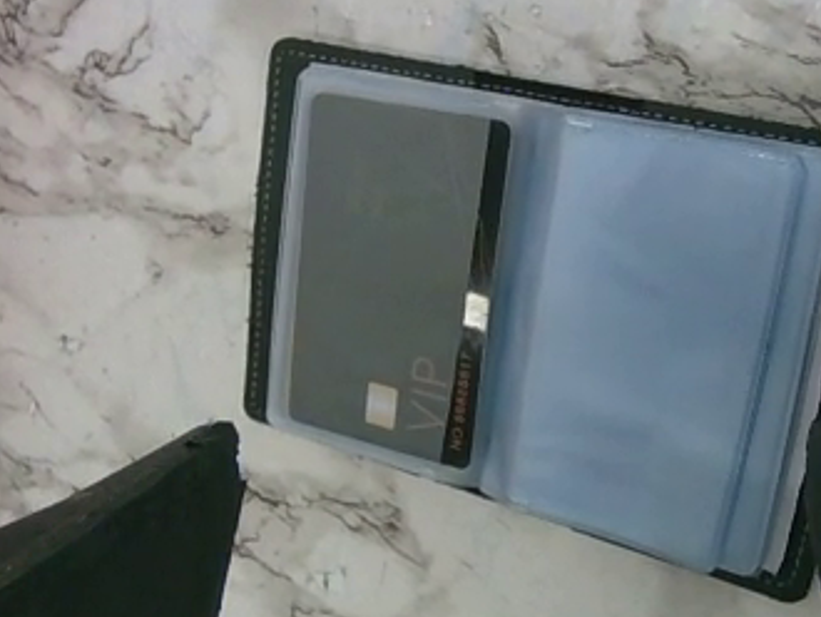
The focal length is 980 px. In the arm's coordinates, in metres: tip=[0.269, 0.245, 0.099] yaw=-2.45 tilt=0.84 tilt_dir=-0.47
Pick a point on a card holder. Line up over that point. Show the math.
Card holder: at (675, 302)
Going straight down, the gripper lands at: (670, 369)
Gap right in the image ≈ 0.001 m
Gap up in the image ≈ 0.015 m
Image right, in the arm's axes = (cos(yaw), sin(yaw)) = (cos(-2.45), sin(-2.45)) = (-0.770, -0.638)
Image up, in the arm's axes = (-sin(yaw), cos(yaw)) = (0.638, -0.770)
Move = gap right * image right + gap up * image up = 0.001 * (-0.770, -0.638) + 0.015 * (0.638, -0.770) = (0.009, -0.012) m
Target = tip + move = (0.269, 0.245) + (0.009, -0.012) = (0.278, 0.233) m
Length of the move = sqrt(0.009^2 + (-0.012)^2) = 0.015 m
Lined up before the move (within 0.02 m)? 0.015 < 0.02, so yes
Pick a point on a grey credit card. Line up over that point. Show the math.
Grey credit card: at (396, 227)
Going straight down, the gripper lands at: (670, 369)
Gap right in the image ≈ -0.068 m
Gap up in the image ≈ 0.032 m
Image right, in the arm's axes = (cos(yaw), sin(yaw)) = (cos(-2.45), sin(-2.45)) = (-0.770, -0.638)
Image up, in the arm's axes = (-sin(yaw), cos(yaw)) = (0.638, -0.770)
Move = gap right * image right + gap up * image up = -0.068 * (-0.770, -0.638) + 0.032 * (0.638, -0.770) = (0.073, 0.019) m
Target = tip + move = (0.269, 0.245) + (0.073, 0.019) = (0.342, 0.264) m
Length of the move = sqrt(0.073^2 + 0.019^2) = 0.075 m
Lined up before the move (within 0.02 m)? 0.075 >= 0.02, so no
